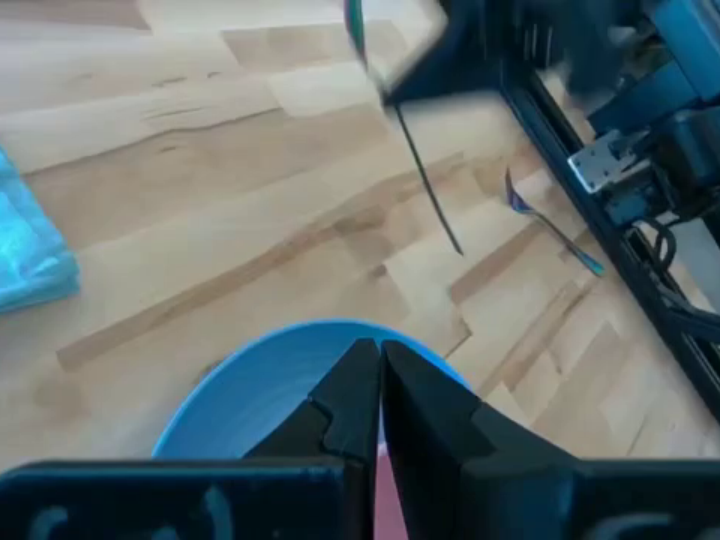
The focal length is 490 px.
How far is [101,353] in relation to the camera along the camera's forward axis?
263 mm

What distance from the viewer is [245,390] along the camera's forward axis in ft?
0.922

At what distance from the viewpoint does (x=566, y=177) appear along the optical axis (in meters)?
0.664

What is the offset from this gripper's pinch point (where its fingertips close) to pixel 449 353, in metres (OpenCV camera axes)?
(0.074, 0.054, 0.327)

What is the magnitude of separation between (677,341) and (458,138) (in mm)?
387

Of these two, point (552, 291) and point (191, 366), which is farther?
point (552, 291)

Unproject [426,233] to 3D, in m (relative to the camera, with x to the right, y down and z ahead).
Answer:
(0.066, -0.037, 0.490)

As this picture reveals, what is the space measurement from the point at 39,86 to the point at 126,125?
0.182 feet

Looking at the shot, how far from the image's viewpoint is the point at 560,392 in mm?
516

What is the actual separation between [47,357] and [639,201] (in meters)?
0.588

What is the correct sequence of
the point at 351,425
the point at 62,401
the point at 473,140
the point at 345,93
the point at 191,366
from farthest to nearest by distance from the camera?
the point at 473,140 → the point at 345,93 → the point at 191,366 → the point at 62,401 → the point at 351,425

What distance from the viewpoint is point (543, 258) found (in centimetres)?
60.7

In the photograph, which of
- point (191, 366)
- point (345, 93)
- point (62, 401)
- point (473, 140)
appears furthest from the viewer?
point (473, 140)

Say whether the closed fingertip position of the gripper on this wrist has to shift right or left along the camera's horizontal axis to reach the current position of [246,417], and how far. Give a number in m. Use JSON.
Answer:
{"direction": "left", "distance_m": 0.072}

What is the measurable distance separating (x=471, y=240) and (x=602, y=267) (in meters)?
0.251

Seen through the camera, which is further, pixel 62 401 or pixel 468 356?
pixel 468 356

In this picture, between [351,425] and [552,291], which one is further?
[552,291]

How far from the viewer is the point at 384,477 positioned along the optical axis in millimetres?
291

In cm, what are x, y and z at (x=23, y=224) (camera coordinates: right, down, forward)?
(-18.0, -2.4, 24.8)

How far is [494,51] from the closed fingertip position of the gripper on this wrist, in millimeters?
218

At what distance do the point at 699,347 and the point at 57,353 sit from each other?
0.719 meters

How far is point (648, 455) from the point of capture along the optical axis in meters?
0.573

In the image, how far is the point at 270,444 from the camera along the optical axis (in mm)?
61

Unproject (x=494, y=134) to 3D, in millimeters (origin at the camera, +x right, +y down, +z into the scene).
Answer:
(180, -183, 667)

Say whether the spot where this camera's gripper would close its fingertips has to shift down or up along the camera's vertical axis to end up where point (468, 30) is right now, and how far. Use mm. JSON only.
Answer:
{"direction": "up", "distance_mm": 143}

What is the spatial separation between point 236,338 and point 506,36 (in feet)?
0.784

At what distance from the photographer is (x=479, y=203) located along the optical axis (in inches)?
22.50
